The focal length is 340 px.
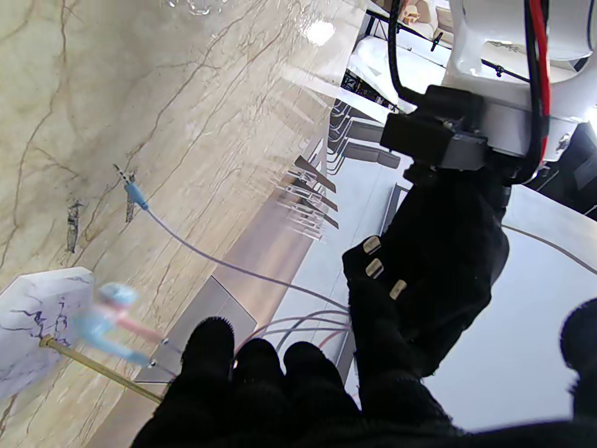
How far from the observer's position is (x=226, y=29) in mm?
296

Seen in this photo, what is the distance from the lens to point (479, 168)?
0.176m

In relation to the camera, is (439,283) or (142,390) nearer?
(439,283)

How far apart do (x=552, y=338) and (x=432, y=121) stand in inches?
37.60

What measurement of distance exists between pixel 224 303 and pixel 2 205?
1.572ft

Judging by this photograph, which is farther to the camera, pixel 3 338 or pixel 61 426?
pixel 61 426

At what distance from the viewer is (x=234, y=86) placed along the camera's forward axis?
0.357 meters

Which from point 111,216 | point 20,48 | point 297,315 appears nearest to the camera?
point 20,48

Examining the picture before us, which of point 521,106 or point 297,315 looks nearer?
point 521,106

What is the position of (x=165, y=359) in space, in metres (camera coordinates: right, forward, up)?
(-0.208, 0.542, -0.212)

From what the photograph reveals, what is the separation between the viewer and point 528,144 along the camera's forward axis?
0.559 feet

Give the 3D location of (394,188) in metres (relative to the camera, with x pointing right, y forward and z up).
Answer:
(0.317, 1.103, 0.118)

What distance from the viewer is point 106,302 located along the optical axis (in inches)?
12.55

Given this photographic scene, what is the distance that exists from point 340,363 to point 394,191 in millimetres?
629

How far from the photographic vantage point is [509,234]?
1065 millimetres

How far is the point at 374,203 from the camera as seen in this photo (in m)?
1.012

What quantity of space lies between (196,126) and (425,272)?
0.244 m

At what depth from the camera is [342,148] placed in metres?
1.175

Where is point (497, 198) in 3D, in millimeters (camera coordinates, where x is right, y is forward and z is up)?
(120, 197, 16)

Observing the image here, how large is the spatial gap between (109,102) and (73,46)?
0.042 meters

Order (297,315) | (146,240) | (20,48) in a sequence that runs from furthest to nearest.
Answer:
1. (297,315)
2. (146,240)
3. (20,48)

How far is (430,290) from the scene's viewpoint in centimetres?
18.6

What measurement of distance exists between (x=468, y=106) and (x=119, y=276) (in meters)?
0.312
